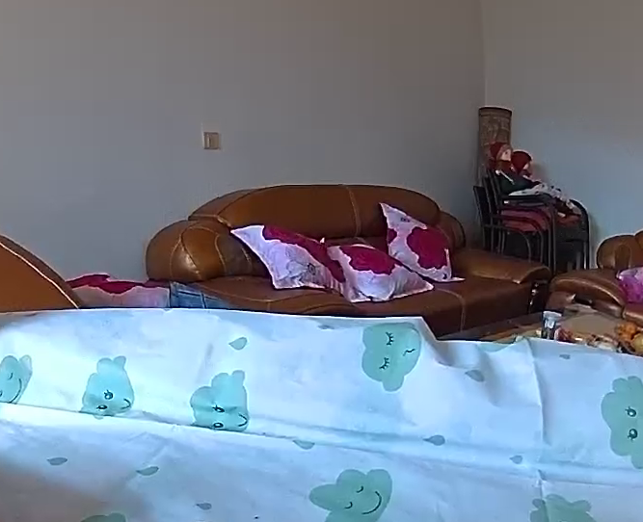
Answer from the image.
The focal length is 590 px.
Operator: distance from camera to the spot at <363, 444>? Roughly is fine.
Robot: around 37 cm
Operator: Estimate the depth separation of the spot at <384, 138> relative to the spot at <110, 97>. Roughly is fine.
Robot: around 124 cm
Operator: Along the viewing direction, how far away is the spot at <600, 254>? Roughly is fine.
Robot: around 360 cm
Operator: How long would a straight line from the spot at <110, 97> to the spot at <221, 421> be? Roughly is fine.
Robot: around 242 cm
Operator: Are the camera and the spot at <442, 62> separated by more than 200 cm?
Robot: yes
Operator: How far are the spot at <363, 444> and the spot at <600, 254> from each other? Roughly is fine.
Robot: around 370 cm
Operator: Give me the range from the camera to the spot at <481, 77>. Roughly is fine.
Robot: around 451 cm
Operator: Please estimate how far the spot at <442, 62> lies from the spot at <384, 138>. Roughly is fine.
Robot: around 95 cm
